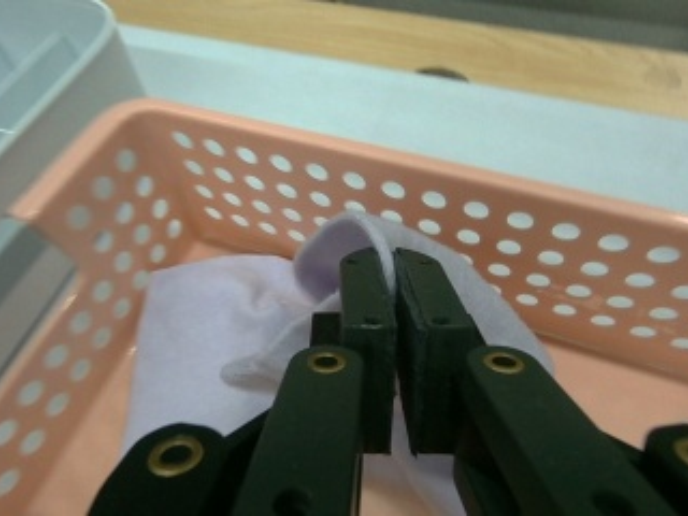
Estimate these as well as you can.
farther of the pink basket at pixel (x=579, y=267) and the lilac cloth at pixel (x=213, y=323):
the lilac cloth
